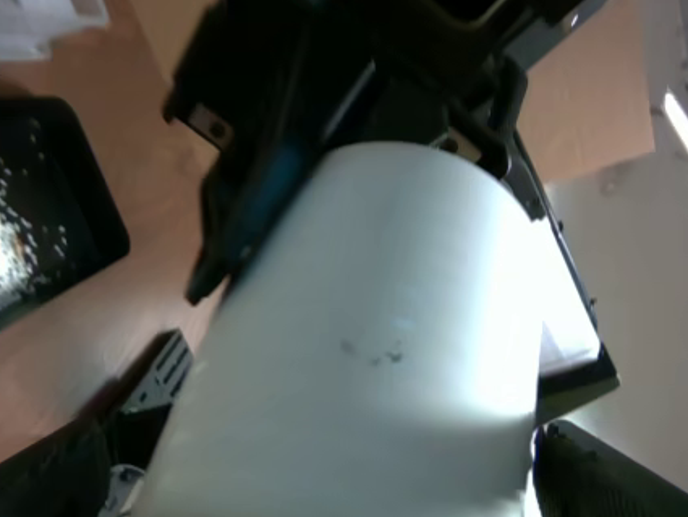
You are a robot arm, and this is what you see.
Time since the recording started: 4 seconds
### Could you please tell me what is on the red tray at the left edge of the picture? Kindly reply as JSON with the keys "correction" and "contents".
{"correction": "The tray at the left edge is black, not red.", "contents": "many small white bits"}

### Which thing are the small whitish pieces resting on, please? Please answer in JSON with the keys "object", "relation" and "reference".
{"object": "small whitish pieces", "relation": "on", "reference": "black tray"}

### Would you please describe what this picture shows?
A large, smooth white rounded object fills the middle of a tilted close-up view, with black mechanical parts around it and a brownish surface holding a dark tray behind it.

### How much distance separates the camera from the spot at (143,349)? Give it in cm.
~63.9 centimeters.

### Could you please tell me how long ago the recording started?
4 seconds ago

